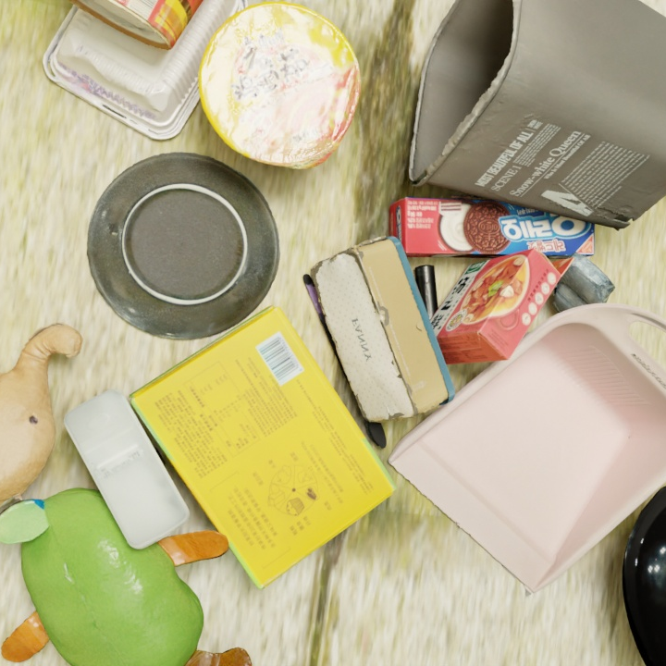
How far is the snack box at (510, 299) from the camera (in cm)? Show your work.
Endpoints: (530, 249), (452, 364)
Actual size ≈ 13.3 cm
Size in the image = √((530 − 452)² + (364 − 249)²) = 139 px
Focal length ≈ 850 px
Distance from the camera = focal length × actual size / size in the image = 850 × 13.3 / 139 = 81.3 cm
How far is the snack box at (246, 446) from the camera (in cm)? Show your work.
Endpoints: (201, 349), (328, 540)
Actual size ≈ 21.3 cm
Size in the image = √((328 − 201)² + (540 − 349)²) = 229 px
Distance from the camera = focal length × actual size / size in the image = 850 × 21.3 / 229 = 79.1 cm
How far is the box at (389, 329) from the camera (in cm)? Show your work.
Endpoints: (347, 249), (416, 415)
Actual size ≈ 17.0 cm
Size in the image = √((416 − 347)² + (415 − 249)²) = 180 px
Distance from the camera = focal length × actual size / size in the image = 850 × 17.0 / 180 = 80.3 cm
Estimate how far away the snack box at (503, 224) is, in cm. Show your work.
Endpoints: (389, 226), (594, 226)
Actual size ≈ 20.8 cm
Size in the image = 594 − 389 = 205 px
Distance from the camera = focal length × actual size / size in the image = 850 × 20.8 / 205 = 86.2 cm
